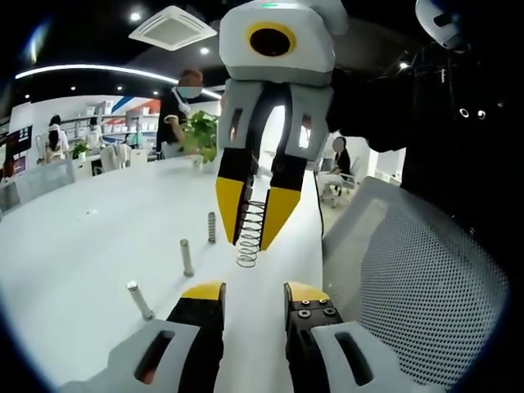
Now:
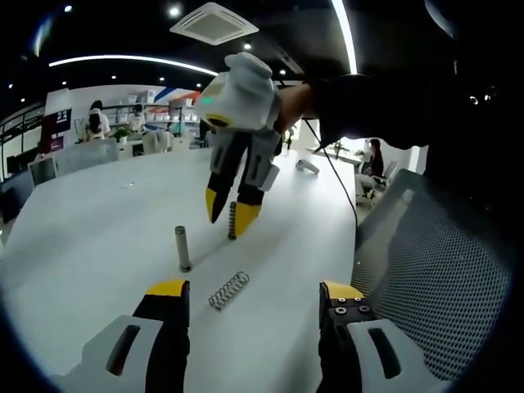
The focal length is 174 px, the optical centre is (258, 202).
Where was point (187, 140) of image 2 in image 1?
[144, 151]
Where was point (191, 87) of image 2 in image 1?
[149, 95]
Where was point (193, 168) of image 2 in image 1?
[148, 186]
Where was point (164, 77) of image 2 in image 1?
[122, 86]
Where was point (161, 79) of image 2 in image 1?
[119, 88]
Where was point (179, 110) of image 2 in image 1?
[136, 121]
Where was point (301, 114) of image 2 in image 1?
moved
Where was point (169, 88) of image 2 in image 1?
[126, 97]
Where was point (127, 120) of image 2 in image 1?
[84, 135]
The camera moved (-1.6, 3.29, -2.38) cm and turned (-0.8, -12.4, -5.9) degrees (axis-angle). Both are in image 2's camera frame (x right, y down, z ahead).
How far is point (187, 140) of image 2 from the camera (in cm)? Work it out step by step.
Same point in image 1: (144, 151)
Lens distortion: too large to triangulate
Estimated depth ≈ 313.1 cm
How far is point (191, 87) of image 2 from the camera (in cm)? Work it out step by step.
Same point in image 1: (149, 95)
Lens distortion: too large to triangulate
Estimated depth ≈ 404.5 cm
